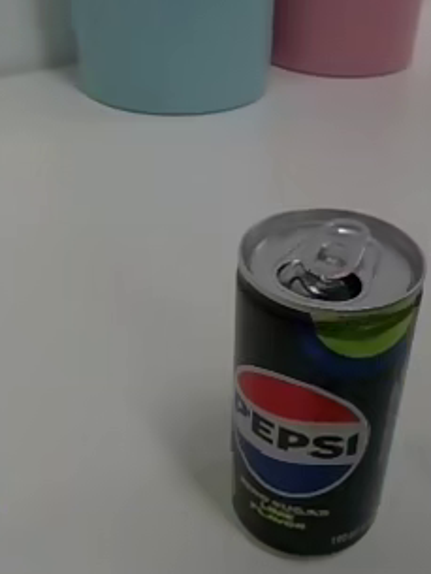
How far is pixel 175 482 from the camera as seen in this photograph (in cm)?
27.0

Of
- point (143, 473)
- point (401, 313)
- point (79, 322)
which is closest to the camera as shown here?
point (401, 313)

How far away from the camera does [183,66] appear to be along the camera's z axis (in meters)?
0.53

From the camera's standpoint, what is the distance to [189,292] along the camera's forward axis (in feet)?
1.20

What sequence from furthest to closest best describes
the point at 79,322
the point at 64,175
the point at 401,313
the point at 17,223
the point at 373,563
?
the point at 64,175, the point at 17,223, the point at 79,322, the point at 373,563, the point at 401,313

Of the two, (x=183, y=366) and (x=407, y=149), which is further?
(x=407, y=149)

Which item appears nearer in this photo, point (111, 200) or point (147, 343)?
point (147, 343)

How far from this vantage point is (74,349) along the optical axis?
13.04 inches

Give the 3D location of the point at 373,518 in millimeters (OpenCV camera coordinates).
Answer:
(54, 79, 249)

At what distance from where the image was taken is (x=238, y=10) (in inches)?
20.52

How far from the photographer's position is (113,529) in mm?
254

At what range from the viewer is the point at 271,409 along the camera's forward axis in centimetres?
21.0

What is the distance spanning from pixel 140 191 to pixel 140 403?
0.613 feet

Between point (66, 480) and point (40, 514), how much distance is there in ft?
0.05

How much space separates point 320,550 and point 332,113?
38.9 cm

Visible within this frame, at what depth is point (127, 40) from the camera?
1.716ft

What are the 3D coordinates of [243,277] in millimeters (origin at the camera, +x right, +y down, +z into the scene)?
(8, -3, 201)

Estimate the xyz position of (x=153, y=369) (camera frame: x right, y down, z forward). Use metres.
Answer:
(-0.026, 0.035, 0.320)

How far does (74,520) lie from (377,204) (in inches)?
10.57

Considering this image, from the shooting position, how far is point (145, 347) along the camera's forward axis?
0.33 metres

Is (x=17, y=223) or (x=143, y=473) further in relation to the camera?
(x=17, y=223)

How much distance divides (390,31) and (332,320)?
0.49 metres

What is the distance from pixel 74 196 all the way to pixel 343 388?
0.29 m
